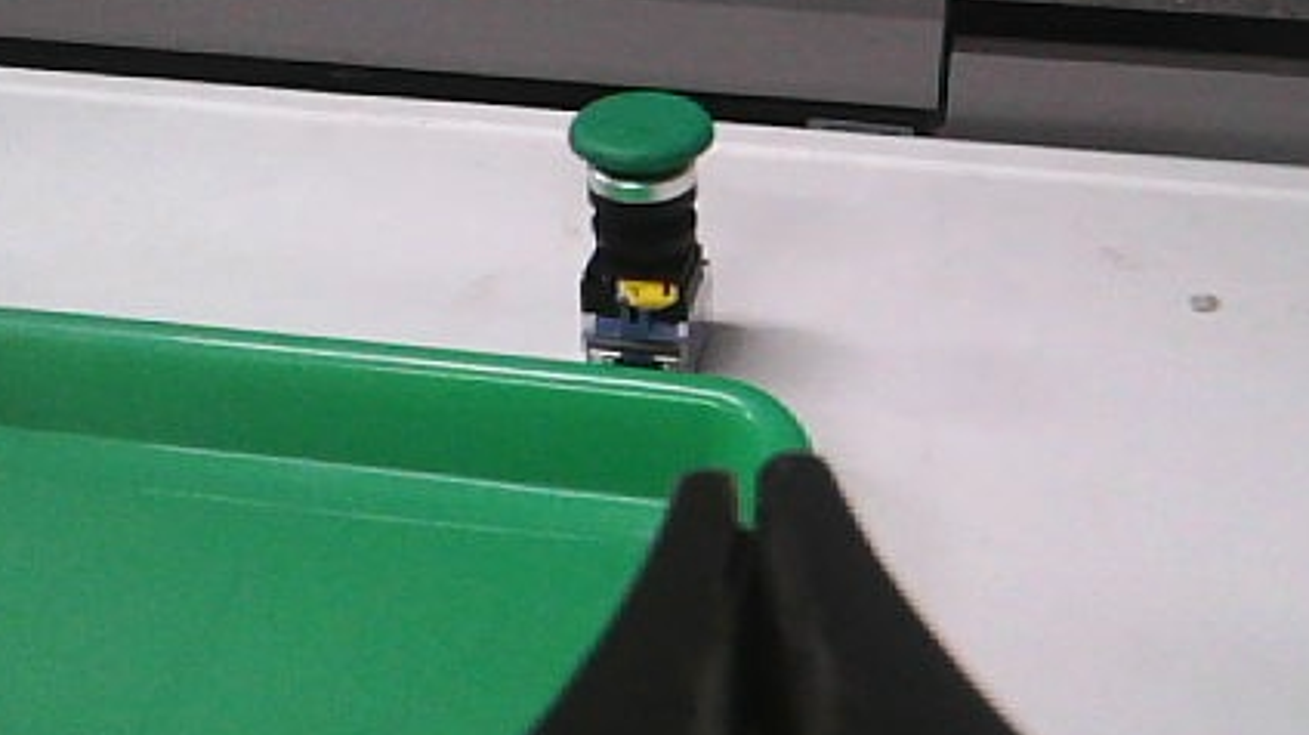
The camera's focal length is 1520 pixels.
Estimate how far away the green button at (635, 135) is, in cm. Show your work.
Physical size ≈ 3.7 cm
Opposite edges: (569, 135), (711, 135)
Apparent size = 711 - 569 = 142 px
Depth = focal length * physical size / apparent size = 1520 * 3.7 / 142 = 39.6 cm
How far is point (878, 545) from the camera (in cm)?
37.0
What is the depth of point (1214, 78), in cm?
52.9
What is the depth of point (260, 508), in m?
0.380
